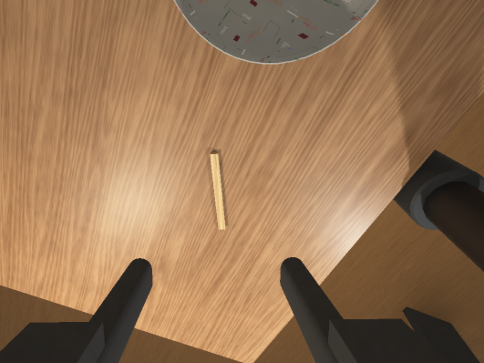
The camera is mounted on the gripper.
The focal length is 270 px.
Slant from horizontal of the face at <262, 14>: 43 degrees
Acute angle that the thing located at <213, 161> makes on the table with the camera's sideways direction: 87 degrees
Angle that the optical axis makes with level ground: 64 degrees
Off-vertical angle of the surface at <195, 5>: 28 degrees
